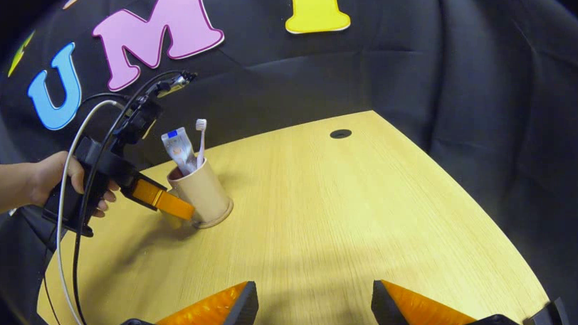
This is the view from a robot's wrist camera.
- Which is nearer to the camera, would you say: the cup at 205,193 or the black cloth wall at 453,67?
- I'd say the cup.
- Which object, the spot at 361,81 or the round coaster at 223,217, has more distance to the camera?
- The spot at 361,81 sits farther back.
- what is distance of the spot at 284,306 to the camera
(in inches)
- Close to 8.1 in.
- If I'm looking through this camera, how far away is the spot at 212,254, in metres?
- Estimated at 0.307 m.
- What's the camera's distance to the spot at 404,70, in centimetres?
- 54.8 cm from the camera.
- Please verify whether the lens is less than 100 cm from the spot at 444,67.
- yes
